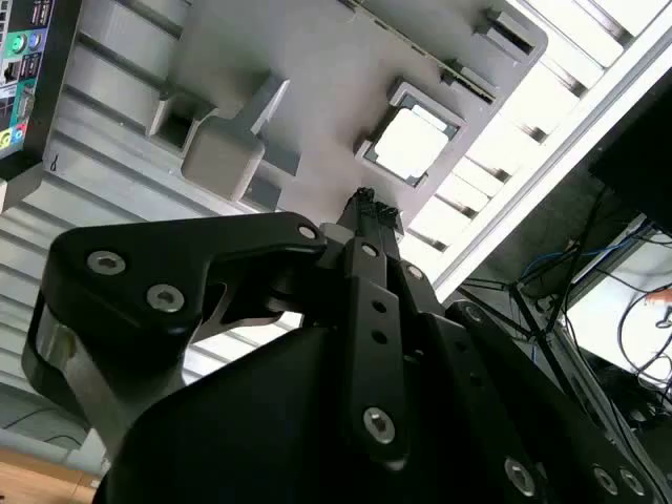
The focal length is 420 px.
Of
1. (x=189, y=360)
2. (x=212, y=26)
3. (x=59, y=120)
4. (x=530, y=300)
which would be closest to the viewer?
(x=212, y=26)

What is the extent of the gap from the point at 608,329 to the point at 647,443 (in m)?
0.75

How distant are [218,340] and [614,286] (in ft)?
4.18

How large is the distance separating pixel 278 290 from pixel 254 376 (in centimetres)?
4.3

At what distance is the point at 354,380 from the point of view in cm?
6.9

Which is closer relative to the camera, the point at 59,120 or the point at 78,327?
the point at 78,327

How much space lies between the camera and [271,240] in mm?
104

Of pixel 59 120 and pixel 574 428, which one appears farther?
pixel 59 120

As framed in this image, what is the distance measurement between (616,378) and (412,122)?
1.76 m

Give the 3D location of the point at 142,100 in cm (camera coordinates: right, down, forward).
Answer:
(-14.4, -11.2, 31.0)

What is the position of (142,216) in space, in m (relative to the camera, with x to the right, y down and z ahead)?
(-0.168, -0.029, 0.363)

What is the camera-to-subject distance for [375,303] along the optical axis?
0.313 feet

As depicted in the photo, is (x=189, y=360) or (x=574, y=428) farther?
(x=189, y=360)

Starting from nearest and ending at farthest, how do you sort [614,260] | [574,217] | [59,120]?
[59,120] < [614,260] < [574,217]

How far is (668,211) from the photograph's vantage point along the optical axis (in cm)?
93.9

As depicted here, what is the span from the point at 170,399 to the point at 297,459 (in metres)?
0.02

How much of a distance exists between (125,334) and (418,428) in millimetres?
53

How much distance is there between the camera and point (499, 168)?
0.34m

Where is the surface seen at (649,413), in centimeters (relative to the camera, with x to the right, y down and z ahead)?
(128.7, 66.7, 168.2)

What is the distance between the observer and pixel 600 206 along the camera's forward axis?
4.111 feet

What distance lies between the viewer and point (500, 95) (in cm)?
29.5

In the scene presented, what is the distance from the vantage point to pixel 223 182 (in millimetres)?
186

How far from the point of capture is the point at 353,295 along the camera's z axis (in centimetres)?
9.4
